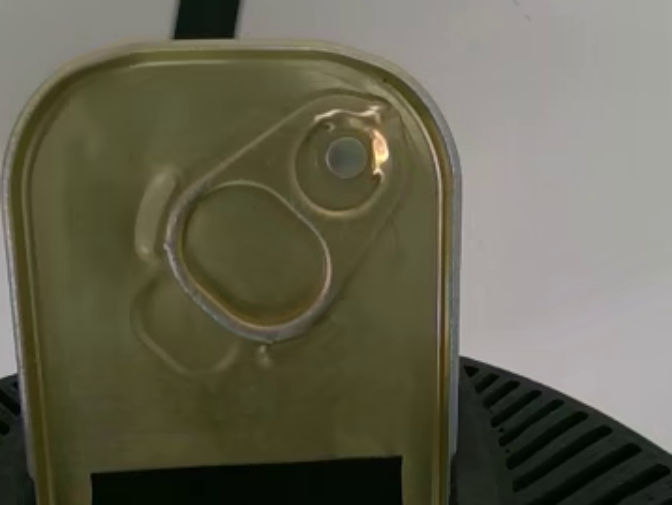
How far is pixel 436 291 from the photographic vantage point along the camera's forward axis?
9.6 cm

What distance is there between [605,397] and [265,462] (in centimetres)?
19.2

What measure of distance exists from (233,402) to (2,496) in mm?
29

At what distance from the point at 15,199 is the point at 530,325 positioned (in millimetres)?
191

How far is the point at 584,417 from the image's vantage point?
0.320ft

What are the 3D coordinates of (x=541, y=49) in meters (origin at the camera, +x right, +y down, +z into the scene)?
(0.066, -0.064, 0.246)

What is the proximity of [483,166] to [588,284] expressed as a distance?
54 mm

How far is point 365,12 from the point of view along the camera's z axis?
0.769 ft

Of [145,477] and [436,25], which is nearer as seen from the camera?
[145,477]

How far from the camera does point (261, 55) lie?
0.092 metres

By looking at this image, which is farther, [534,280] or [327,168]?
[534,280]

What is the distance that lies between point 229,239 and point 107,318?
1.8 cm

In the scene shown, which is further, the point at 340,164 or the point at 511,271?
the point at 511,271

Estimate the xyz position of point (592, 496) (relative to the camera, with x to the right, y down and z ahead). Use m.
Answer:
(0.029, 0.027, 0.081)

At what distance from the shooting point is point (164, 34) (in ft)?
0.734

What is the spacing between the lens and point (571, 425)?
9.7cm

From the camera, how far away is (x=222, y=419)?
92 millimetres

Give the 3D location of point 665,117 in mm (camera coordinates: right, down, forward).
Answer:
(110, -45, 255)

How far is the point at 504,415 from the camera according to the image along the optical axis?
10.2 centimetres

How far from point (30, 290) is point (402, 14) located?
0.579 ft

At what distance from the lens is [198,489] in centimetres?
9.2
